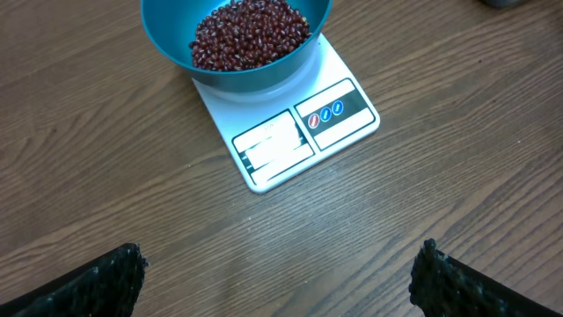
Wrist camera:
How far is point 449,70 from me, looking through this camera?

32.1 cm or so.

Can you tell how far point 88,284 is from the camera?

6.9 cm or so.

what depth is point 471,121 at

Looks like 30.1 cm.

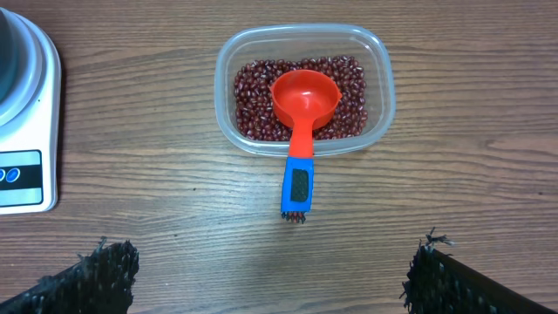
How far is point 95,176 from me, looking through this camera?

30.3 cm or so.

Can you tell how far point 523,54 is from the camera?

34.2 cm or so.

what depth is point 506,215 at

Looks like 30.9 cm.

